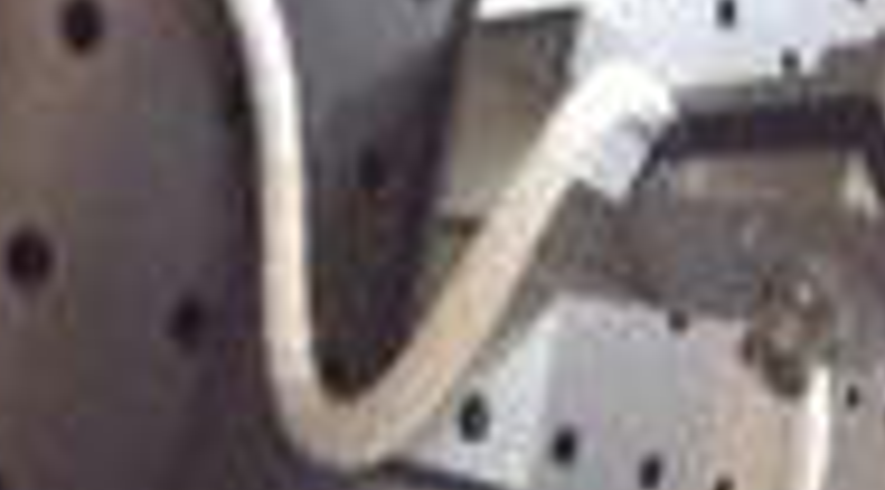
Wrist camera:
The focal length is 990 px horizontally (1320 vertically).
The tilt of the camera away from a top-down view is 36°.
